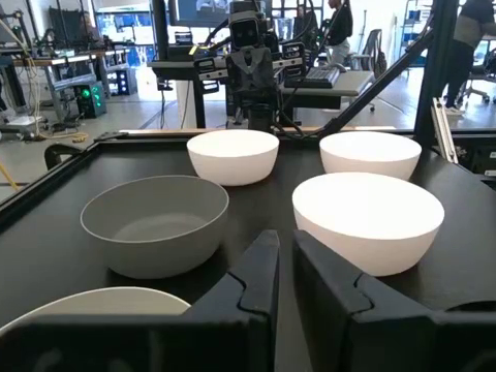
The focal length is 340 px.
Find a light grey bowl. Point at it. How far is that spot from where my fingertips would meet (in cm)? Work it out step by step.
Where the fingertips would meet: at (285, 247), depth ≈ 11.0 cm
Light grey bowl: at (154, 221), depth ≈ 43.5 cm
Ahead = object depth - fingertip depth = 43.5 - 11.0 = 32.5 cm
Right of the fingertips ≈ -14.0 cm
Down from the fingertips ≈ 2.3 cm
Straight-line distance = √(ahead² + right² + down²) = √(32.5² + (-14.0)² + 2.3²) = 35.5 cm
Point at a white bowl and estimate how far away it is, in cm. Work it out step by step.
Pixel: (370, 215)
Edges: (313, 177), (426, 251)
Apparent size = √((426 - 313)² + (251 - 177)²) = 135 px
True size ≈ 15.7 cm
Distance = focal length × true size / apparent size = 340 × 15.7 / 135 = 39.5 cm
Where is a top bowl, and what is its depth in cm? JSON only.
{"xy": [389, 151], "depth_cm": 56.4}
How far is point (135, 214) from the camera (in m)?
0.431
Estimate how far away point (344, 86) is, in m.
1.132
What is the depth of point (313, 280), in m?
0.079
